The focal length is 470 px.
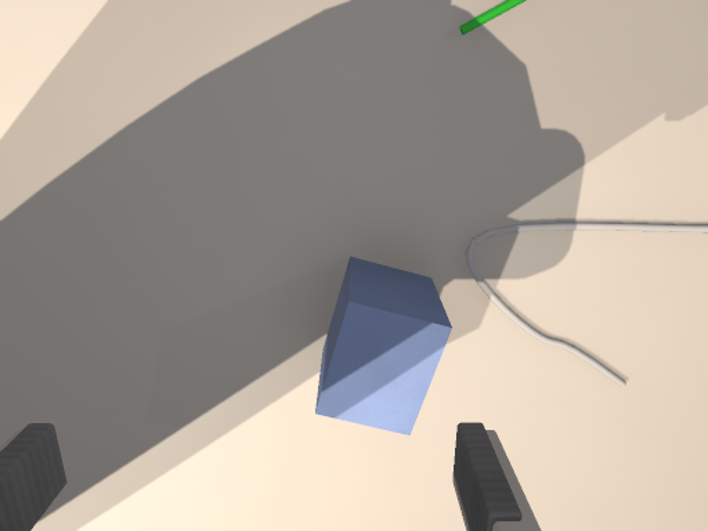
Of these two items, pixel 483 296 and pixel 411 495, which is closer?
pixel 483 296

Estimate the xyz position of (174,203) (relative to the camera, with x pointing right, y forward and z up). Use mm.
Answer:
(-84, 222, 29)

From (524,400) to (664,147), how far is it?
143mm

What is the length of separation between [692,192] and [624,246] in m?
0.037

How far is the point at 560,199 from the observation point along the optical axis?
0.727 feet

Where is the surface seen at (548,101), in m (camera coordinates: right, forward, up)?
(0.085, 0.207, 0.071)

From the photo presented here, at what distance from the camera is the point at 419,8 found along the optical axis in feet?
0.637

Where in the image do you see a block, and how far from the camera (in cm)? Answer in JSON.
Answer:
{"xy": [382, 347], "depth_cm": 18.8}

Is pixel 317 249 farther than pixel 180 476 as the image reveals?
No

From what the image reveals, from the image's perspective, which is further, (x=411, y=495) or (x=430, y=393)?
(x=411, y=495)

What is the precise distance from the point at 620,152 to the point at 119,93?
22.3cm

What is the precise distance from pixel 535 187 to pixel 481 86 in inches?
2.07

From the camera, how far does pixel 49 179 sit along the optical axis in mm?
218

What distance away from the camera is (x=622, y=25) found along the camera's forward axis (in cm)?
19.6

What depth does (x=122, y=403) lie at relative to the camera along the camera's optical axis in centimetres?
26.1

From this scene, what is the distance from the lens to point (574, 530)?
0.961 feet

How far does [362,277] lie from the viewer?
210mm

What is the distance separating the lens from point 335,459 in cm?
27.4
